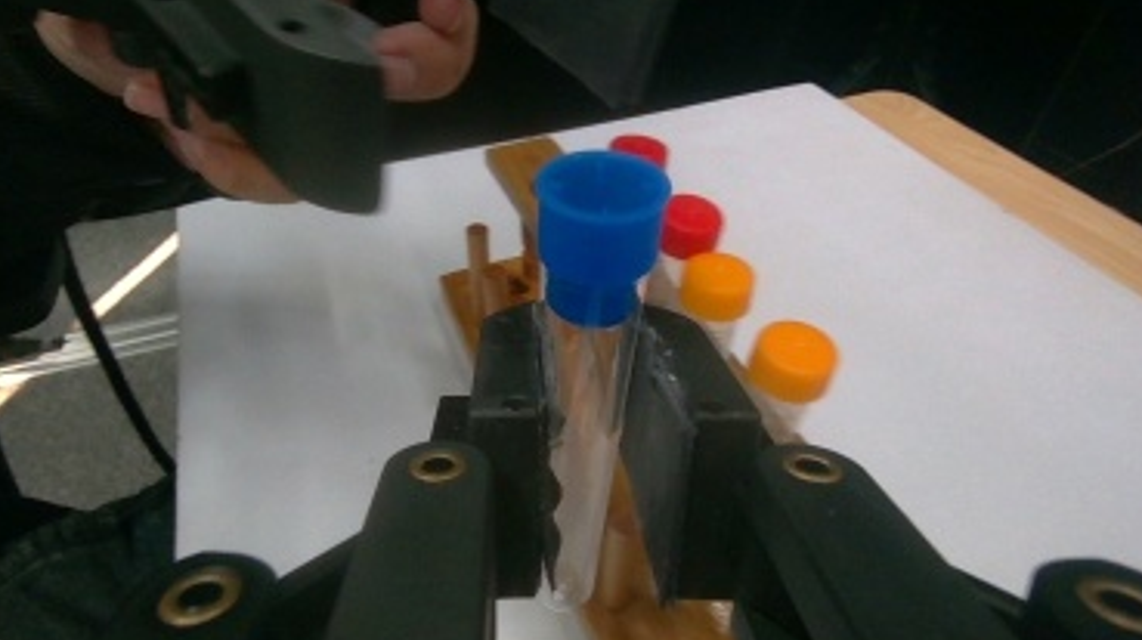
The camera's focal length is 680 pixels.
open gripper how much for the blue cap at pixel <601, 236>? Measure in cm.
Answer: about 1.2 centimetres
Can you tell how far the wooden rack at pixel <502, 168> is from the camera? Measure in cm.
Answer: about 31.8 centimetres
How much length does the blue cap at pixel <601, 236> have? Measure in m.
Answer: about 0.019 metres
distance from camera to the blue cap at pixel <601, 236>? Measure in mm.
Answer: about 65 millimetres
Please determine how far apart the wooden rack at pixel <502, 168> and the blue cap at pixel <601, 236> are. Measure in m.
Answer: about 0.263 metres
